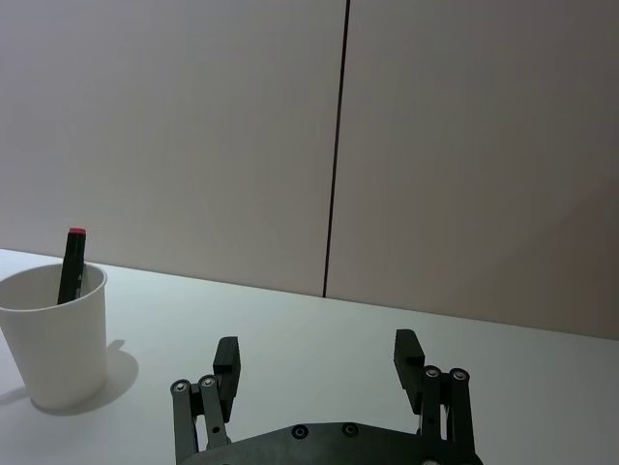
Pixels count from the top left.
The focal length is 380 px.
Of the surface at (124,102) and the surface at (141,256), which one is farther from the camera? surface at (141,256)
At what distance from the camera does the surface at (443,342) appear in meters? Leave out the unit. 0.472
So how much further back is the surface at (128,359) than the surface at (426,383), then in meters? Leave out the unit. 0.278
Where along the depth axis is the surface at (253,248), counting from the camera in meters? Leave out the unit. 0.560
